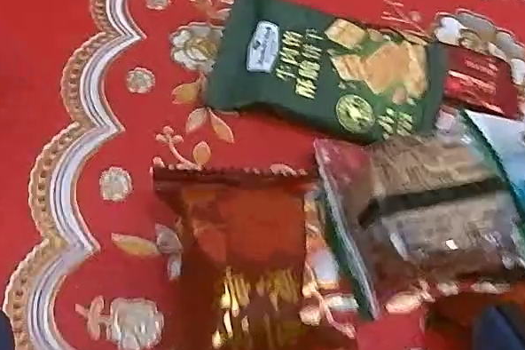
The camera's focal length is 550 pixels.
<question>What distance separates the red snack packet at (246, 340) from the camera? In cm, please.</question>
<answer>Approx. 13.4 centimeters.</answer>
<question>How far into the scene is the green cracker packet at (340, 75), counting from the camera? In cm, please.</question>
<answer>Approx. 20.6 centimeters.</answer>
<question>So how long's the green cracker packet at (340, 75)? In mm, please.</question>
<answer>Approx. 92 millimeters.</answer>
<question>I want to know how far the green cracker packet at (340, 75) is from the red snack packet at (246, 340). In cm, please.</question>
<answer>Approx. 11.1 centimeters.</answer>
